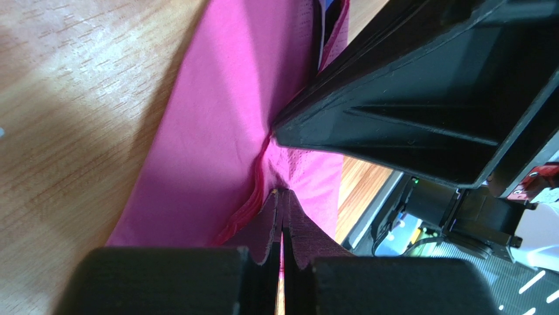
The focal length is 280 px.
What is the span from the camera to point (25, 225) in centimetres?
6.8

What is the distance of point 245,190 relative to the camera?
0.127 metres

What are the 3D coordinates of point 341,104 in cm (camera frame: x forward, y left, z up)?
(10.2, -2.1, 2.0)

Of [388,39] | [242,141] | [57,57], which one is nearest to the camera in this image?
[57,57]

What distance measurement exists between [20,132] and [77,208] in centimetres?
2.4

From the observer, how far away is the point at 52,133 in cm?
6.5

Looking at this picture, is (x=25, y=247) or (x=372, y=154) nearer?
(x=25, y=247)

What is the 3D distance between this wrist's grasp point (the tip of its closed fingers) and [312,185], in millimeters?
30

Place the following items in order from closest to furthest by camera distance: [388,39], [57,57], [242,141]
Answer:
[57,57] → [388,39] → [242,141]

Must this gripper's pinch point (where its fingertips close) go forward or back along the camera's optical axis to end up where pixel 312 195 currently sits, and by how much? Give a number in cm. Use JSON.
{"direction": "forward", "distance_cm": 3.0}

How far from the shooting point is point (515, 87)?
3.12 inches

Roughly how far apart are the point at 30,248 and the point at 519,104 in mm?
135

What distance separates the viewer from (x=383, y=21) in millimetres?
93

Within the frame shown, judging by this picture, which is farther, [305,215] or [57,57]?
[305,215]

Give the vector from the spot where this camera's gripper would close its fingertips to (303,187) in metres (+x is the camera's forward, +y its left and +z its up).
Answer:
(0.015, -0.012, 0.003)

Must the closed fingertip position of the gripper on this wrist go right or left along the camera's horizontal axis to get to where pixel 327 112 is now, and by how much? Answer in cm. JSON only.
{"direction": "right", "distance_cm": 1.7}

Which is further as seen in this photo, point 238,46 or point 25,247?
point 238,46

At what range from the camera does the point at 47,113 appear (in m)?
0.063

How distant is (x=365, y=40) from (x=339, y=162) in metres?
0.103

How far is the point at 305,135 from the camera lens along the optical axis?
0.387 ft

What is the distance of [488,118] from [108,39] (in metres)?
0.112

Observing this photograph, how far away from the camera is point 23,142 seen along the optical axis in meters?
0.061

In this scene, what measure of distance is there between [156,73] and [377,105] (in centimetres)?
7.2

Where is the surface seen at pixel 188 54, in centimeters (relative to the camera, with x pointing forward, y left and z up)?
(8.3, 2.8, 3.1)

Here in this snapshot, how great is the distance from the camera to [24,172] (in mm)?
64

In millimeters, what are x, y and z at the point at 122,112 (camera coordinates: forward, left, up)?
(75, 43, 13)
